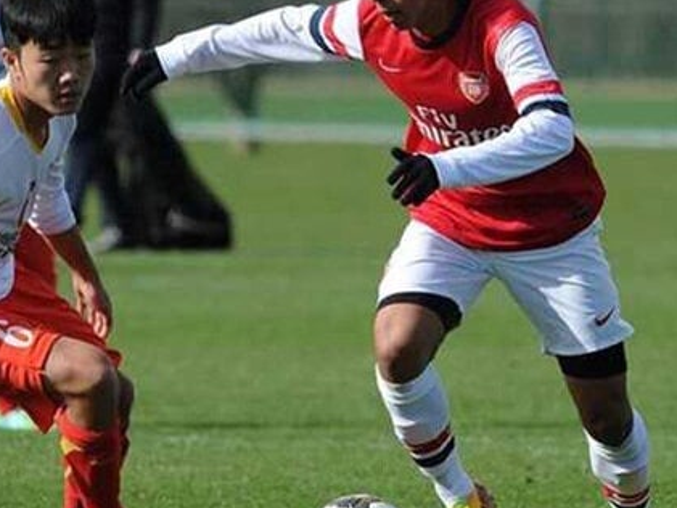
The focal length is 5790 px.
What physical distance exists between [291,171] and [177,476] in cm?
4310

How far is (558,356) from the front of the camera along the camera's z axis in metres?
16.8

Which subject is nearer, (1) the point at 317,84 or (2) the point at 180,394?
(2) the point at 180,394

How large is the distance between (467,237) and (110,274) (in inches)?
834

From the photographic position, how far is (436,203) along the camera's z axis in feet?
56.1

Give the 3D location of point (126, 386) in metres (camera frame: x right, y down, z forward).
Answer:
(-0.63, 0.39, 17.23)

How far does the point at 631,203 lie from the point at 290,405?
29580mm

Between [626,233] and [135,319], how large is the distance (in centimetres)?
1514

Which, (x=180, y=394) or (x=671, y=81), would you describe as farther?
(x=671, y=81)

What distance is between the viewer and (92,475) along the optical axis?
1692 cm

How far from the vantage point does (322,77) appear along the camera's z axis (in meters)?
67.7

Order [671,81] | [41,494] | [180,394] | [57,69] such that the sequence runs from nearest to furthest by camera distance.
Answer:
[57,69]
[41,494]
[180,394]
[671,81]

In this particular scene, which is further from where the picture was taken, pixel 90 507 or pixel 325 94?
pixel 325 94

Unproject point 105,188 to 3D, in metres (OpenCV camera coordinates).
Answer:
(-1.63, -0.46, 40.55)

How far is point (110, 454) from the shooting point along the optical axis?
16854 millimetres

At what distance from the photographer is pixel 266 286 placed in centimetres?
3665

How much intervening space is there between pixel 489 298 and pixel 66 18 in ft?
64.8

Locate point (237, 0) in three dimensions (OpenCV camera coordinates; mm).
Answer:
(-1118, -2795, 63895)

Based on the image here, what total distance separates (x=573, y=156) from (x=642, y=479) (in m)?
0.96

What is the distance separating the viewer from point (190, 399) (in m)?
26.1

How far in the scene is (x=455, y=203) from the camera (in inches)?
668

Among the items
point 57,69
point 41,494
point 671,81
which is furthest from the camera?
point 671,81

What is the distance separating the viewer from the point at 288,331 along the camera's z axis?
104 feet
